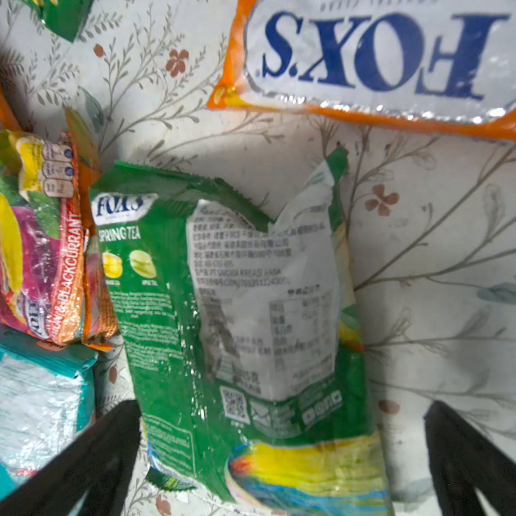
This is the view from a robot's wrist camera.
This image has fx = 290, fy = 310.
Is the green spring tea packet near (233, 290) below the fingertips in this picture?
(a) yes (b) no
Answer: (b) no
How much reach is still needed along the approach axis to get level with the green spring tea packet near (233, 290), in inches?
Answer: 0.6 in.
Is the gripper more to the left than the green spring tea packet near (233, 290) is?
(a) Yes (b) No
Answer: (b) No
